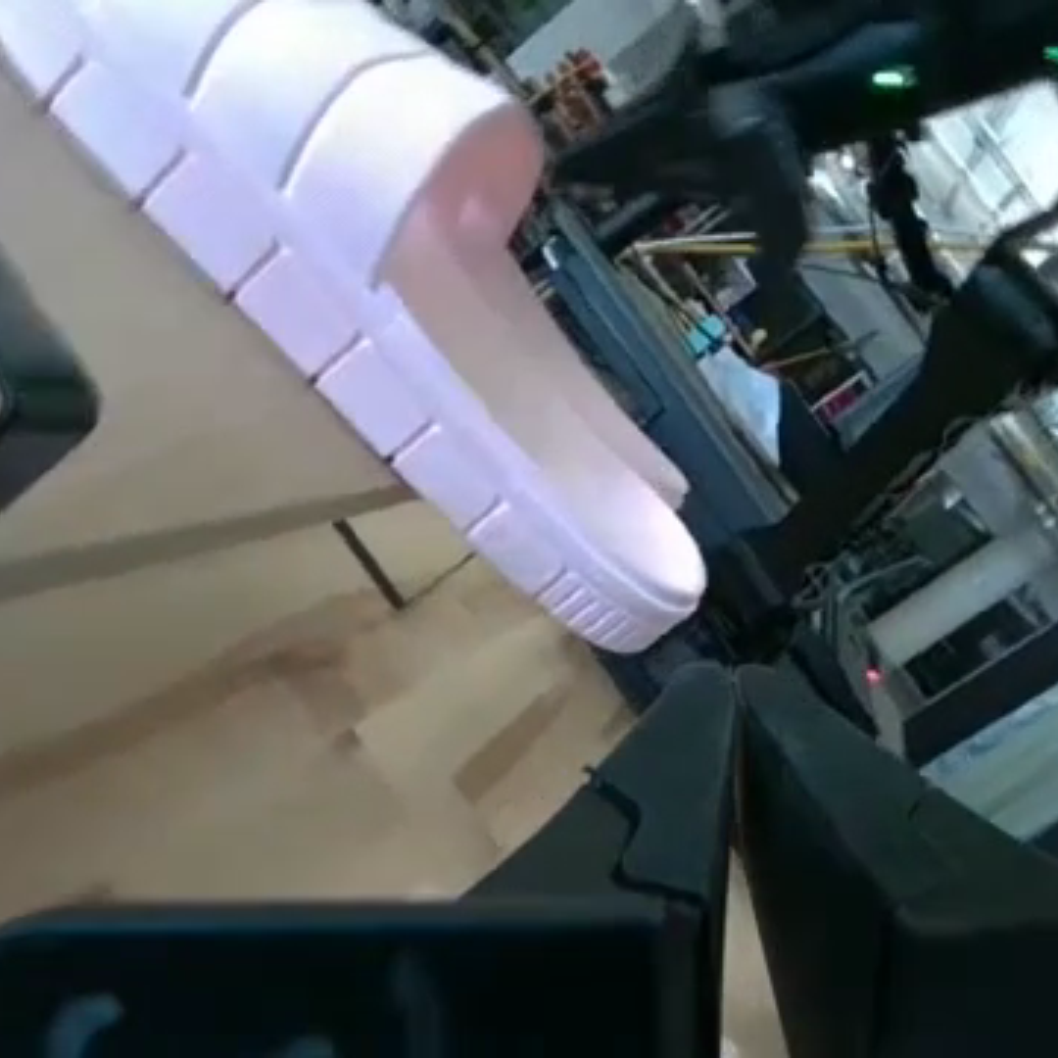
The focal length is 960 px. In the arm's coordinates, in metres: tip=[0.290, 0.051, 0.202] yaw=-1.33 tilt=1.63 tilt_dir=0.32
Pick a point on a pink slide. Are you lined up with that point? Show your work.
Pink slide: at (321, 157)
Spot straight below the gripper: left of the picture
Error right in the picture ≈ -0.105 m (measured parallel to the ground, though from here the point appears right of the landing spot)
Error up in the picture ≈ 0.106 m
Picture right, in the arm's axes = (cos(yaw), sin(yaw)) = (cos(-1.33), sin(-1.33)) = (0.238, -0.971)
Picture up, in the arm's axes = (-sin(yaw), cos(yaw)) = (0.971, 0.238)
Move = error right * picture right + error up * picture up = -0.105 * (0.238, -0.971) + 0.106 * (0.971, 0.238) = (0.078, 0.127) m
Goal = tip + move = (0.290, 0.051) + (0.078, 0.127) = (0.368, 0.178) m
Distance to move = sqrt(0.078^2 + 0.127^2) = 0.149 m
Lined up (within 0.02 m)? 0.149 >= 0.02, so no
